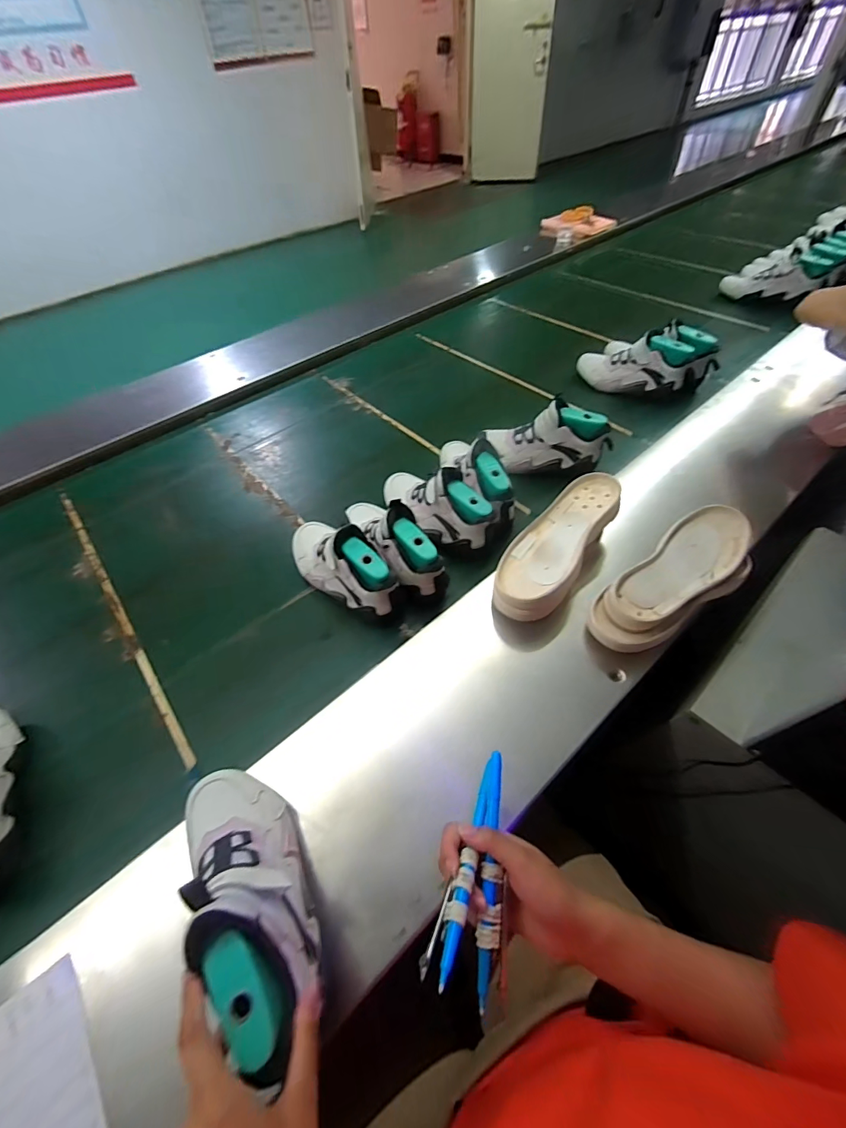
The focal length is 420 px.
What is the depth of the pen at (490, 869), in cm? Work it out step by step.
Edges: (494, 751), (485, 1012)
Physical span across the line of sight ≈ 21.0 cm
Span in pixels = √((494 − 485)² + (1012 − 751)²) = 261 px
Distance = focal length × physical span / span in pixels = 420 × 21.0 / 261 = 33.8 cm
